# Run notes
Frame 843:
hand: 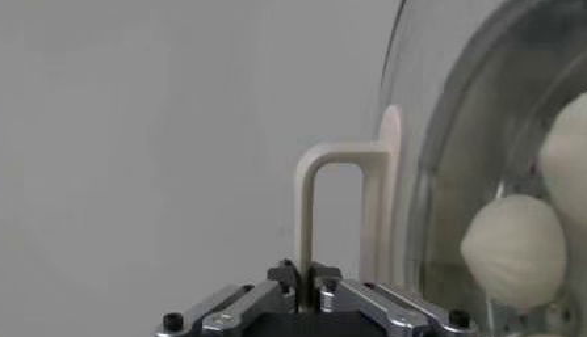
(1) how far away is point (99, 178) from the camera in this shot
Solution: 511 mm
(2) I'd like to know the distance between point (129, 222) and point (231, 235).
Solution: 126 mm
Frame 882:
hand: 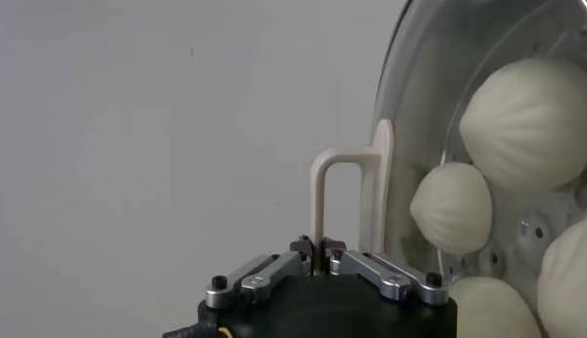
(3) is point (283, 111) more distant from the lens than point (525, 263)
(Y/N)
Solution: Y
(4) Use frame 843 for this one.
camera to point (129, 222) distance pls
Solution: 520 mm
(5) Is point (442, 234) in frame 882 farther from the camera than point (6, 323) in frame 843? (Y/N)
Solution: N
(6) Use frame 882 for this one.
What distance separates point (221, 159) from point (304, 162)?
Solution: 128 mm
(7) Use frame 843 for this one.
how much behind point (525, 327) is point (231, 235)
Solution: 219 mm
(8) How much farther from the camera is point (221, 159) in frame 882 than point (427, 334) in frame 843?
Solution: 340 mm
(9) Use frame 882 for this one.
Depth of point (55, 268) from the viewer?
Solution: 524 mm
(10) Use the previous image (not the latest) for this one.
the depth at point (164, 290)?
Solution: 534 mm
